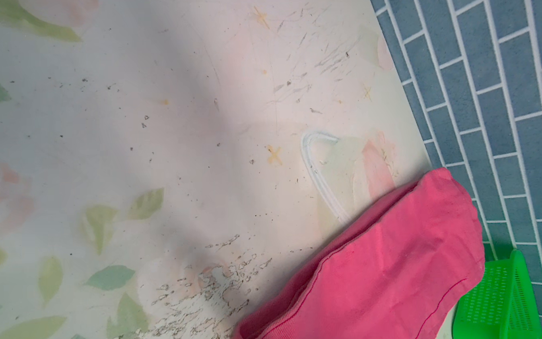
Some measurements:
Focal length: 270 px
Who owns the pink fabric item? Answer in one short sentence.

The photo can't tell me who owns it.

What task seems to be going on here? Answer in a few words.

Possibly handling or folding cloth

depth check: the spot near (x=363, y=284) beyond the surface at (x=241, y=216)? True or false?

true

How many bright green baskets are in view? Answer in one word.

One

